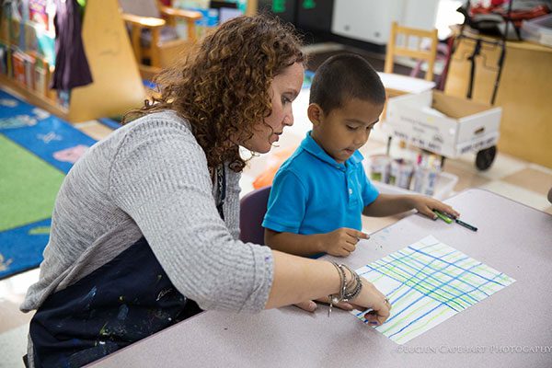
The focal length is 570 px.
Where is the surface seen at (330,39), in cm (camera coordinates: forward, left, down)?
(672, -64, -170)

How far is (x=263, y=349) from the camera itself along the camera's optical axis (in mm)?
939

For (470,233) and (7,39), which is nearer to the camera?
(470,233)

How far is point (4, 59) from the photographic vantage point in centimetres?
469

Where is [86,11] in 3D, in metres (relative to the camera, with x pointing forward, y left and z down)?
(3.71, 1.23, -1.12)

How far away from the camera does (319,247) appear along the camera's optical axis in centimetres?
130

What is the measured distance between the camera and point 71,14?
353cm

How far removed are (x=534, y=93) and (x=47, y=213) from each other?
305cm

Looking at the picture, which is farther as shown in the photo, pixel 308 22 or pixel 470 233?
pixel 308 22

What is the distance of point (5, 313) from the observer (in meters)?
2.08

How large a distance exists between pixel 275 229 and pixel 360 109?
1.22ft

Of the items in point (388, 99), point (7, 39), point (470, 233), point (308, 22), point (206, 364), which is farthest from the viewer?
point (308, 22)

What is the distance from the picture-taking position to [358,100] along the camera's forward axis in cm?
146

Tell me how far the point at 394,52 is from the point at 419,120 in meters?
1.09

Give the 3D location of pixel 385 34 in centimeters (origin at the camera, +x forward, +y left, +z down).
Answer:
(614, -118, -160)

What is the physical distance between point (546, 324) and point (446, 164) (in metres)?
2.80

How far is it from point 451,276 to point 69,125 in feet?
10.8

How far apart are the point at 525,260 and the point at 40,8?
3.67 meters

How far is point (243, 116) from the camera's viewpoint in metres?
1.05

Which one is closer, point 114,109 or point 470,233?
point 470,233

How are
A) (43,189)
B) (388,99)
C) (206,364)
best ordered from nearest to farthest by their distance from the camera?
(206,364) → (43,189) → (388,99)

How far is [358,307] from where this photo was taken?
1.06m

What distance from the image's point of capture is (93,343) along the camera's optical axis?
3.46 feet
